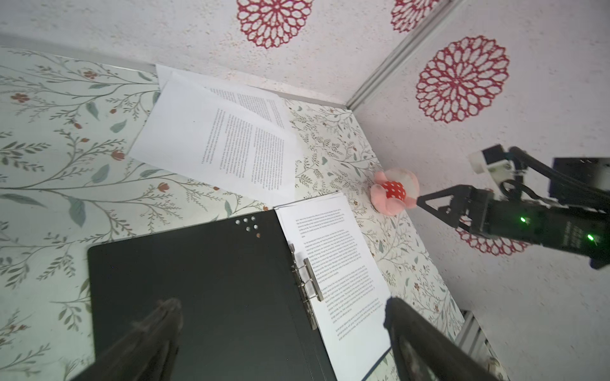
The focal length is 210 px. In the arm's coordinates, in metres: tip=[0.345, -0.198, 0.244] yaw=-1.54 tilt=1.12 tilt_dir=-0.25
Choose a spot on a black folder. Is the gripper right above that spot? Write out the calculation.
Black folder: pixel (221, 265)
Where the gripper would land: (190, 328)
Offset right in the picture ~ 0.025 m
Offset up in the picture ~ 0.076 m
Picture right, in the arm's axes = (cos(yaw), sin(yaw)) = (cos(-1.54), sin(-1.54)) = (0.031, -1.000)
Picture up, in the arm's axes = (-sin(yaw), cos(yaw)) = (1.000, 0.031)
Move = offset right * picture right + offset up * picture up = 0.025 * (0.031, -1.000) + 0.076 * (1.000, 0.031) = (0.077, -0.023) m
New position = tip + move = (0.345, -0.198) + (0.077, -0.023) = (0.422, -0.221) m
Distance to move = sqrt(0.077**2 + (-0.023)**2) = 0.080 m
Lined up (within 0.02 m)? 0.080 >= 0.02, so no
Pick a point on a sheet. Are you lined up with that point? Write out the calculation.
Sheet: pixel (206, 139)
Where the gripper would land: (190, 328)
Offset right in the picture ~ -0.036 m (as if seen from straight overhead; perspective puts the point's pixel right of the landing spot)
Offset up in the picture ~ 0.287 m
Picture right, in the arm's axes = (cos(yaw), sin(yaw)) = (cos(-1.54), sin(-1.54)) = (0.031, -1.000)
Picture up, in the arm's axes = (-sin(yaw), cos(yaw)) = (1.000, 0.031)
Move = offset right * picture right + offset up * picture up = -0.036 * (0.031, -1.000) + 0.287 * (1.000, 0.031) = (0.286, 0.045) m
New position = tip + move = (0.345, -0.198) + (0.286, 0.045) = (0.631, -0.153) m
Distance to move = sqrt(0.286**2 + 0.045**2) = 0.290 m
Lined up (within 0.02 m)? 0.290 >= 0.02, so no
